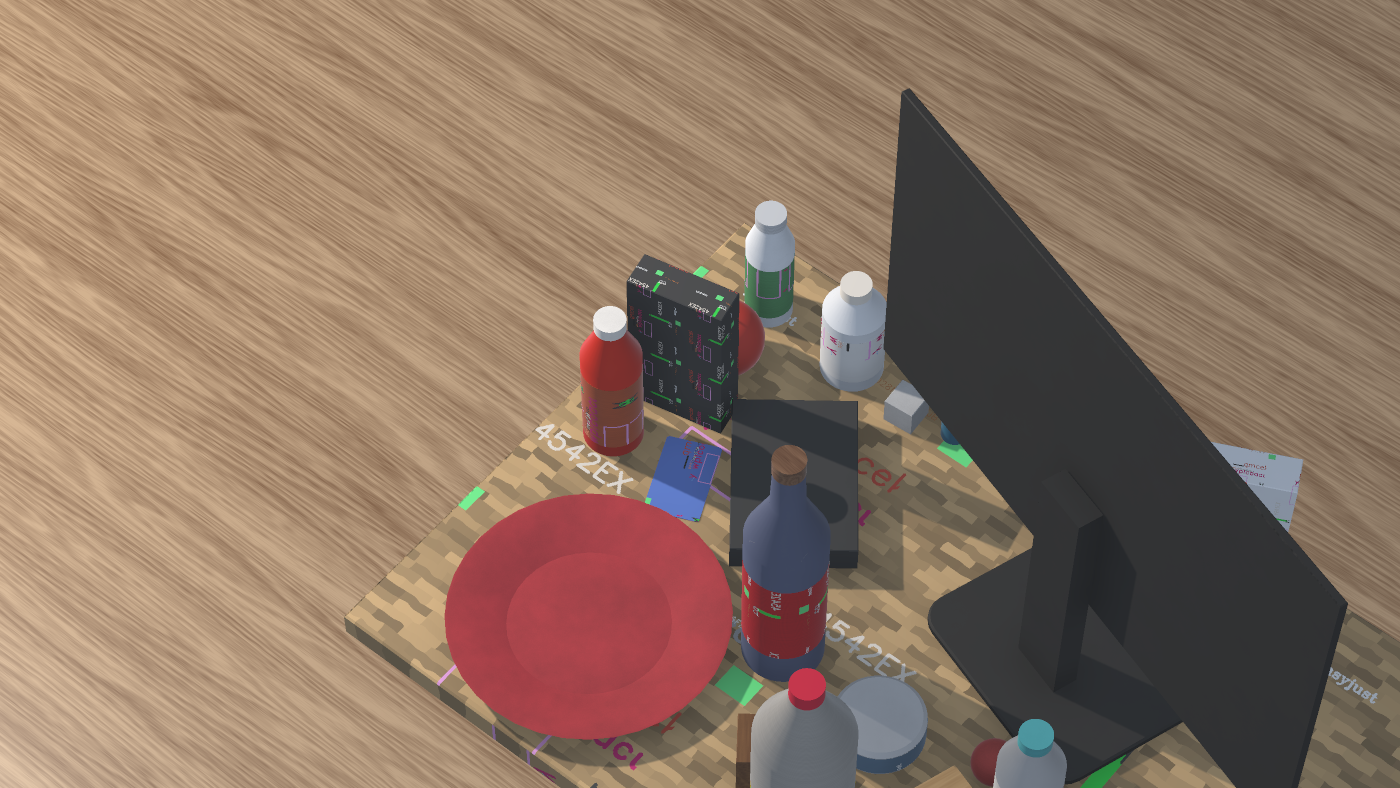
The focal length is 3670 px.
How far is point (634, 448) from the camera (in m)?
3.444
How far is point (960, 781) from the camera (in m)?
3.204
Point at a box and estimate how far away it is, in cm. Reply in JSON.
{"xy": [826, 465], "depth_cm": 339.8}
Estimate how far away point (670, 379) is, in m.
3.424
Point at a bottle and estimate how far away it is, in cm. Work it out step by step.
Position in the image: (804, 737)
Edge pixels: (752, 728), (857, 728)
Size in the image = 857 − 752 = 105 px
True size ≈ 8.5 cm
Depth = focal length × true size / size in the image = 3670 × 8.5 / 105 = 297.1 cm
